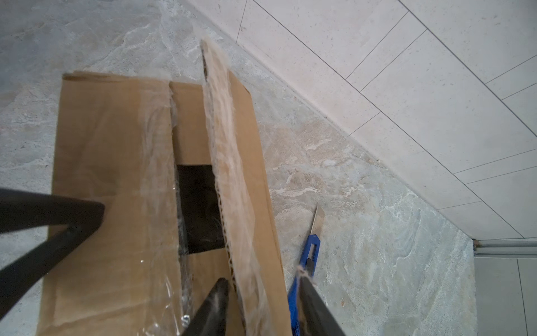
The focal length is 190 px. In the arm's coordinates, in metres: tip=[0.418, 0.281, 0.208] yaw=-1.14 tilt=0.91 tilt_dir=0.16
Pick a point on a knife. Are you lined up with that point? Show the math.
Knife: pixel (309, 255)
Going straight down, the gripper lands at: (256, 290)
Offset right in the picture: about 0.154 m
Offset up in the picture: about 0.025 m
Picture right, in the arm's axes = (cos(yaw), sin(yaw)) = (cos(-1.14), sin(-1.14)) = (0.418, -0.909)
Picture up, in the arm's axes = (-sin(yaw), cos(yaw)) = (0.909, 0.418)
Move = offset right * picture right + offset up * picture up = 0.154 * (0.418, -0.909) + 0.025 * (0.909, 0.418) = (0.087, -0.130) m
Target = tip + move = (0.418, 0.281) + (0.087, -0.130) = (0.505, 0.151) m
Length of the move = sqrt(0.087^2 + (-0.130)^2) = 0.156 m
Lined up (within 0.02 m)? 0.156 >= 0.02, so no
